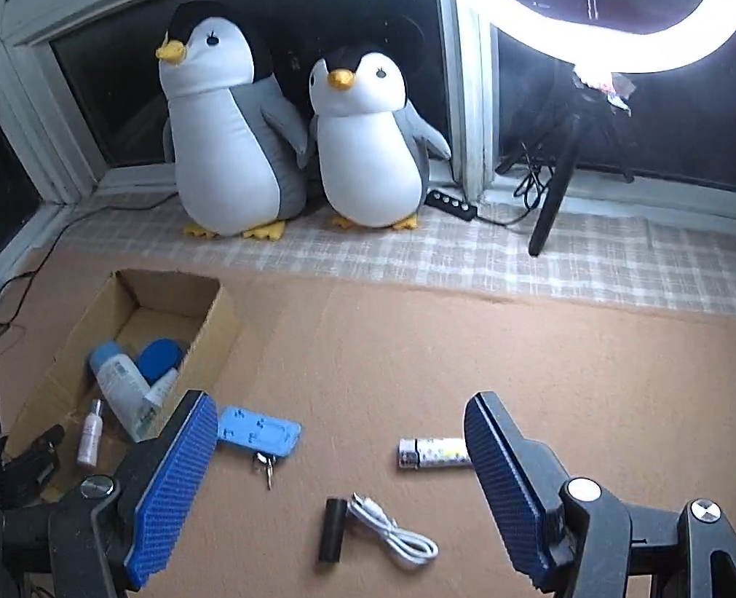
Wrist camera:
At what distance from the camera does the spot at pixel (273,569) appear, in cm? About 30.1 cm.
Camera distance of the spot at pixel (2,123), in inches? 22.2 in, roughly.
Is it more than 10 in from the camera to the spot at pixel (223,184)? yes
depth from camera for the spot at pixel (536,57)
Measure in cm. I'd say 42.5 cm.
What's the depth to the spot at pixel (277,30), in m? I'd estimate 0.486 m.
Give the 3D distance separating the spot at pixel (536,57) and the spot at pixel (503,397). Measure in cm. 36.2 cm or so.
